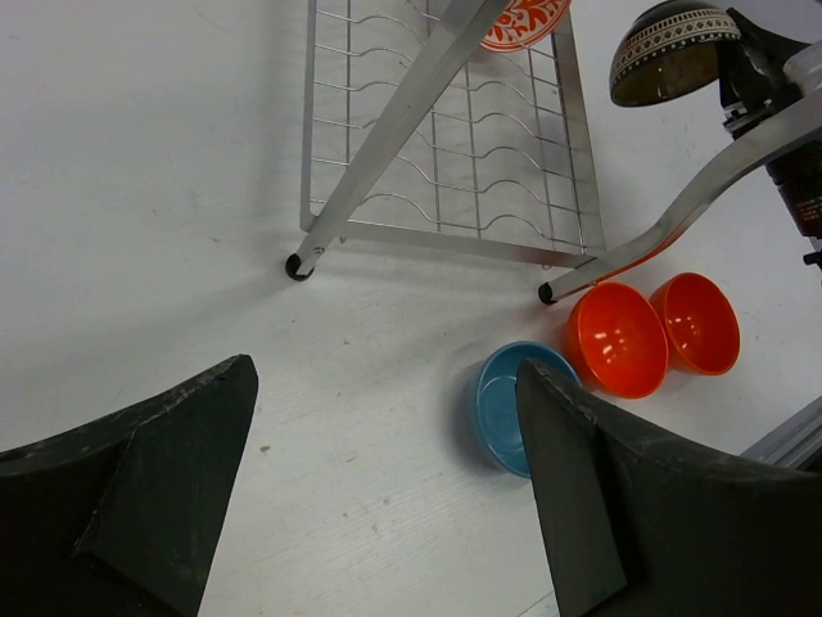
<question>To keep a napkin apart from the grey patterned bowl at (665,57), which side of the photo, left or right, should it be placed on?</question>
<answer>left</answer>
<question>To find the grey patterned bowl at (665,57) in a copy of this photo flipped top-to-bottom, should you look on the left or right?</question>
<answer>right</answer>
